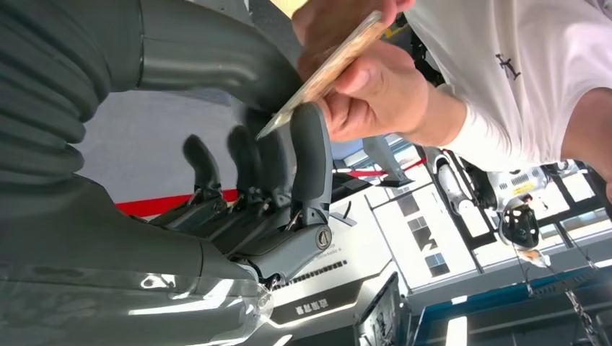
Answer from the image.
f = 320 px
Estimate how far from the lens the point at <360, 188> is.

122.0 centimetres

